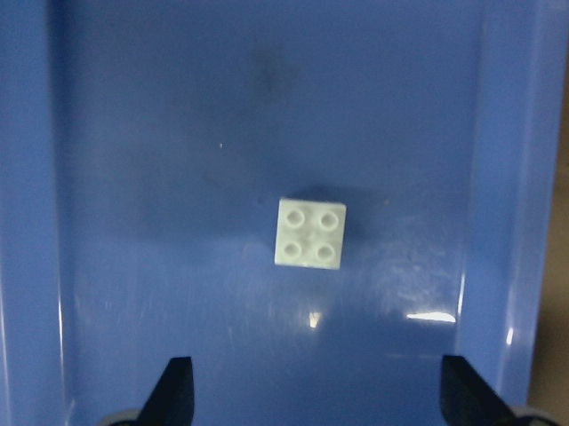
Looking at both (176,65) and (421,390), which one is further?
(421,390)

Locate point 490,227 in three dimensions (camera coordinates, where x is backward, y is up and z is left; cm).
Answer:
(-20.5, -0.6, -10.1)

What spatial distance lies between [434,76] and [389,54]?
25 millimetres

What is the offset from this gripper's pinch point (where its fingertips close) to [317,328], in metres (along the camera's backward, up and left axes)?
(-0.068, -0.006, -0.005)

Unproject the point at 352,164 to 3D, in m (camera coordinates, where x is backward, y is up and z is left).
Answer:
(-0.216, 0.026, -0.035)

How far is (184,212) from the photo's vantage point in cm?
22.1

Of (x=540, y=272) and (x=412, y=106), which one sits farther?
(x=412, y=106)

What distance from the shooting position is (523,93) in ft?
0.608

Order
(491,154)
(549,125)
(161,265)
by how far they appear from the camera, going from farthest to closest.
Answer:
1. (161,265)
2. (491,154)
3. (549,125)

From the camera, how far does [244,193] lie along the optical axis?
22.0cm

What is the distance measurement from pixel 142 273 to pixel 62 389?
83 mm

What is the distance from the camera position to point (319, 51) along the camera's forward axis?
0.686 feet

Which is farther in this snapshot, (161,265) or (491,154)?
(161,265)

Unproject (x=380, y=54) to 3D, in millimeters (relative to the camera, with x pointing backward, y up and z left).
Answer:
(-209, 81, -48)

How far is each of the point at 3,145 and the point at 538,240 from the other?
25.2 centimetres

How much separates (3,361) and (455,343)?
0.234m

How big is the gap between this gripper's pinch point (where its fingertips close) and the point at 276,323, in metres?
0.071

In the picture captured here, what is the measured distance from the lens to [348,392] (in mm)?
233

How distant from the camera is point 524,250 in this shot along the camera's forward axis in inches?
7.53

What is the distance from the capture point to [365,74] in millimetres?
210

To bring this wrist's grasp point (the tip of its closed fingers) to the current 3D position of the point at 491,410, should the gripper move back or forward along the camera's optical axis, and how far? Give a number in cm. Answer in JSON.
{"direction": "back", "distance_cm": 4.9}

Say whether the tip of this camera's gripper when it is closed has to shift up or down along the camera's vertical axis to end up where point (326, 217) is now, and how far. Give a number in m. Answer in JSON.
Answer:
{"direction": "up", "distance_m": 0.056}

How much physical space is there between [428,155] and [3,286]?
0.221m

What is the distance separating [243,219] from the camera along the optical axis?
221 mm

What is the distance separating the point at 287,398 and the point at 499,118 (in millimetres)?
186

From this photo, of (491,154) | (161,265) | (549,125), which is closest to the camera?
(549,125)

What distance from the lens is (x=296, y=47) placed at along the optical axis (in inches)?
8.23
